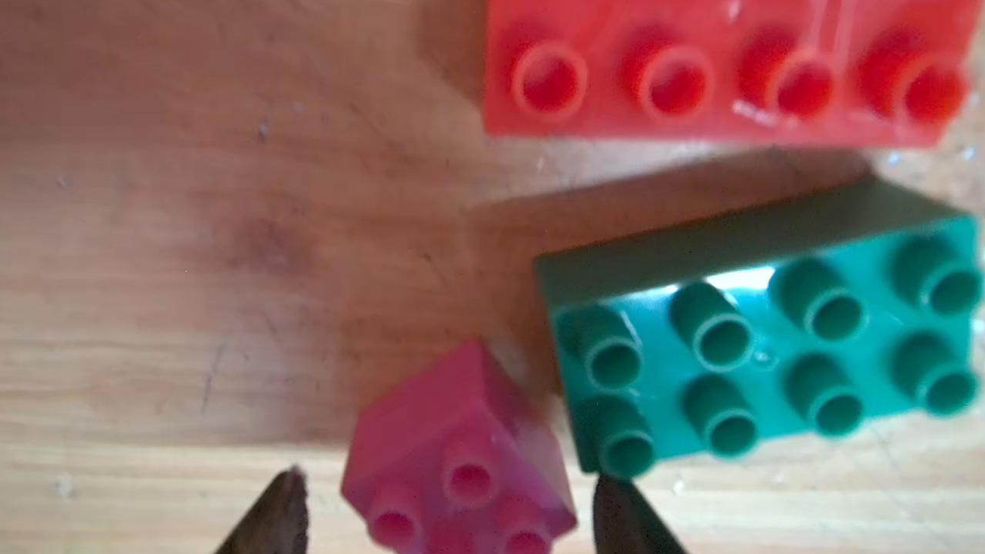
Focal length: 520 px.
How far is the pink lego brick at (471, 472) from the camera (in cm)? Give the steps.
Real size ≈ 3.6 cm
Edge pixels: (372, 539), (545, 424)
Size in the image = sqrt((545 - 372)^2 + (539 - 424)^2) = 208 px
Distance = focal length * real size / size in the image = 520 * 3.6 / 208 = 9.0 cm
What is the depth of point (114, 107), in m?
0.091
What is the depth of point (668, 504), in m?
0.115
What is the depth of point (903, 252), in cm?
7.7
